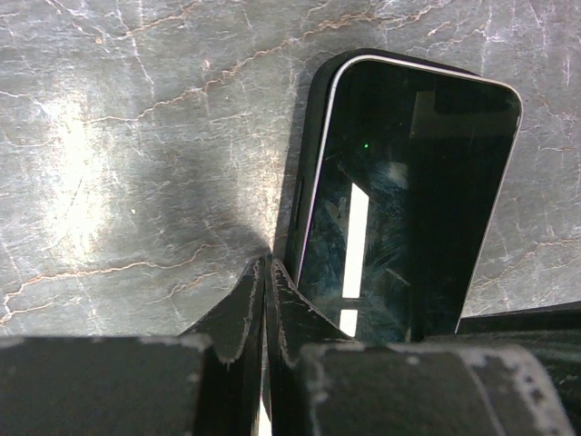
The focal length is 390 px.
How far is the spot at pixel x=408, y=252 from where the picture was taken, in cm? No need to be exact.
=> around 16 centimeters
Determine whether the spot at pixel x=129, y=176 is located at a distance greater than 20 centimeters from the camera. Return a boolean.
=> false
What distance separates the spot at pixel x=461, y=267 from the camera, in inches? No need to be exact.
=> around 7 inches
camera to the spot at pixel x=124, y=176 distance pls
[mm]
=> around 129 millimeters
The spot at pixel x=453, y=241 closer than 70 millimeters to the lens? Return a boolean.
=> false
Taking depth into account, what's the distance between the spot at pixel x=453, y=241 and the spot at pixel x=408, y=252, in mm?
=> around 21 millimeters
